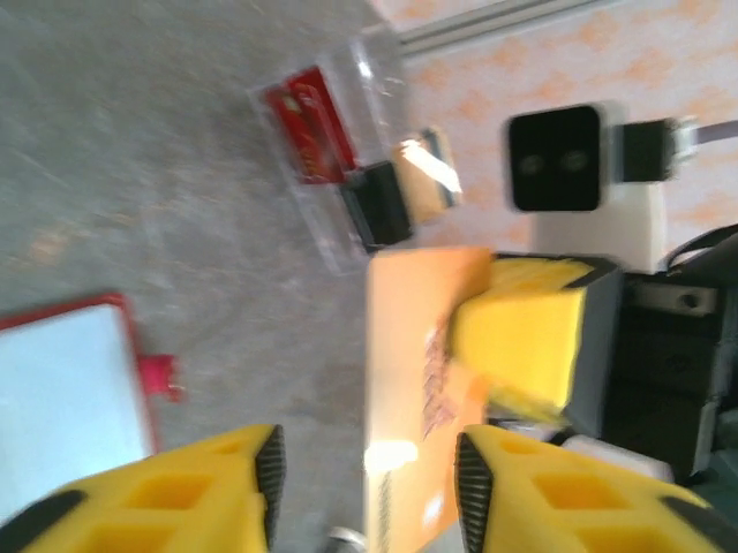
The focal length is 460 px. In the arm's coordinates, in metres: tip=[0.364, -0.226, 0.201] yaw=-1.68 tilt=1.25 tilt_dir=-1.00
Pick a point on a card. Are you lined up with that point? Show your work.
Card: at (409, 379)
Going straight down, the gripper lands: left of the image
Error right in the image ≈ 0.023 m
Error up in the image ≈ 0.013 m
Image right, in the arm's axes = (cos(yaw), sin(yaw)) = (cos(-1.68), sin(-1.68)) = (-0.109, -0.994)
Image up, in the arm's axes = (-sin(yaw), cos(yaw)) = (0.994, -0.109)
Move = error right × image right + error up × image up = 0.023 × (-0.109, -0.994) + 0.013 × (0.994, -0.109) = (0.010, -0.024) m
Goal = tip + move = (0.364, -0.226) + (0.010, -0.024) = (0.374, -0.250) m
Distance to move = √(0.010² + (-0.024)²) = 0.026 m
Lined up (within 0.02 m)? 0.026 ≥ 0.02, so no
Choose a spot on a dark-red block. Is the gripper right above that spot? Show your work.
Dark-red block: at (310, 110)
Going straight down, the gripper lands: left of the image
Error right in the image ≈ 0.196 m
Error up in the image ≈ 0.219 m
Image right, in the arm's axes = (cos(yaw), sin(yaw)) = (cos(-1.68), sin(-1.68)) = (-0.109, -0.994)
Image up, in the arm's axes = (-sin(yaw), cos(yaw)) = (0.994, -0.109)
Move = error right × image right + error up × image up = 0.196 × (-0.109, -0.994) + 0.219 × (0.994, -0.109) = (0.196, -0.219) m
Goal = tip + move = (0.364, -0.226) + (0.196, -0.219) = (0.560, -0.445) m
Distance to move = √(0.196² + (-0.219)²) = 0.294 m
Lined up (within 0.02 m)? 0.294 ≥ 0.02, so no
